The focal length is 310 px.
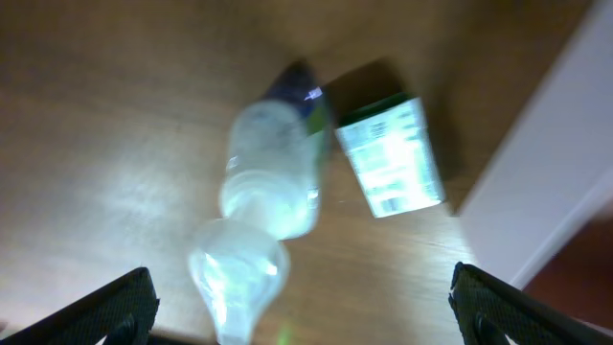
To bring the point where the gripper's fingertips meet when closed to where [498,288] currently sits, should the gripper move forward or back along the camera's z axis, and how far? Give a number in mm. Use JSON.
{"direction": "back", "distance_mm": 20}

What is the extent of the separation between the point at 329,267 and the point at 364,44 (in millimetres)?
219

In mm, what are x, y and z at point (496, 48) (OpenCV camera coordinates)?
(131, -88, 216)

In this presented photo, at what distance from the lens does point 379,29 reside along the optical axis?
0.221 meters

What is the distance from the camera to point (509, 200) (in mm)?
265

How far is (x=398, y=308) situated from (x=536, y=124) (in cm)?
22.6

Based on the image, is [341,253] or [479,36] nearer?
[479,36]

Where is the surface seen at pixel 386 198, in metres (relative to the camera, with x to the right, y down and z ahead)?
(0.061, 0.020, 0.247)

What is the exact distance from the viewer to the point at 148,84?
26.4 centimetres

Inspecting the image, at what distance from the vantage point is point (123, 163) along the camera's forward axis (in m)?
0.304

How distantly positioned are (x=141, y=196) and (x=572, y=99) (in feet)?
1.263

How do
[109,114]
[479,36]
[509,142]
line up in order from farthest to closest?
[109,114]
[509,142]
[479,36]

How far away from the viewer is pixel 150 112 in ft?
0.904

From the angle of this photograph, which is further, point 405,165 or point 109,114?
point 109,114

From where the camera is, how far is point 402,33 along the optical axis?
0.220m

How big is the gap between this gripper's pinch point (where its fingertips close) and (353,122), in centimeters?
15.1

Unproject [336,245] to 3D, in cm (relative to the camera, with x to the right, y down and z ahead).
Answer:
(2.7, 7.3, 31.3)

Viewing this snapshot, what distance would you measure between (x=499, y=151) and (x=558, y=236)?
104 millimetres

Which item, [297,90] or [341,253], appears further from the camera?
[341,253]

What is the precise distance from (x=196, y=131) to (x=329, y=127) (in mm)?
119

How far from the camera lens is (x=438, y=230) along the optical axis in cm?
28.8

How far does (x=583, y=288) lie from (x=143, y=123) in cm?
39.2

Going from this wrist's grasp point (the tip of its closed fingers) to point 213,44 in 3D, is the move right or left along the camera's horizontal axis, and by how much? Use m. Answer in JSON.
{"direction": "left", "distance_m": 0.074}

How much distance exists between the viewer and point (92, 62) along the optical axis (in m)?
0.262

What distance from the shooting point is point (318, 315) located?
0.361 metres

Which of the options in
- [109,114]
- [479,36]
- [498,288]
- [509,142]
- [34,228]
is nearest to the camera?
[498,288]

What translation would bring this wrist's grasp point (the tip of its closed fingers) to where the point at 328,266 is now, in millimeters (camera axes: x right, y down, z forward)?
(20, 65, 232)
